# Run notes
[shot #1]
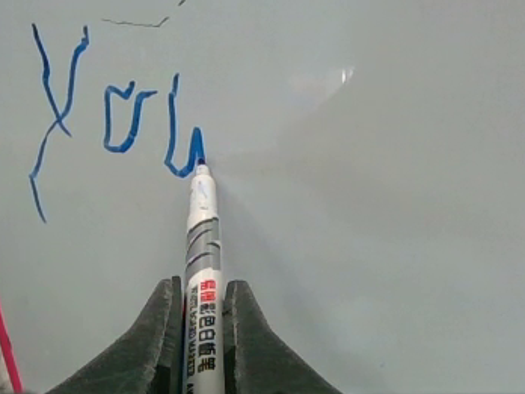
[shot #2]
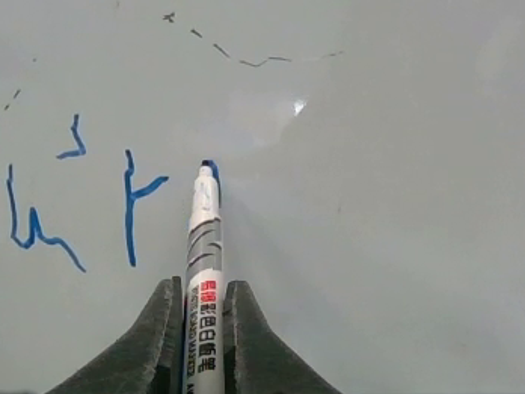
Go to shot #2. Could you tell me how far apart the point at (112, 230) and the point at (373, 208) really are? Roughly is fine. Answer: 99 mm
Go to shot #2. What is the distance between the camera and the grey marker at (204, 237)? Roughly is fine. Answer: 165 mm
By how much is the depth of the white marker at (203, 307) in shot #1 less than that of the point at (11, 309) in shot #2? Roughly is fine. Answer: 120 mm
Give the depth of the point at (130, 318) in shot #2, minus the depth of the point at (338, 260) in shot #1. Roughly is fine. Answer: 37 mm
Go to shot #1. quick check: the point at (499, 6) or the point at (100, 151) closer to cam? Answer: The point at (499, 6)
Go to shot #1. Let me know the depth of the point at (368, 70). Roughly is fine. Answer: 173 mm
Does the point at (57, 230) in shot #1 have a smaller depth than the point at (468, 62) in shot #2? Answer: Nope
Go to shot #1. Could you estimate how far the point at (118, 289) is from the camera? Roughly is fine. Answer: 239 mm
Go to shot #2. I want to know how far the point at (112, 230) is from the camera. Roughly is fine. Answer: 225 mm
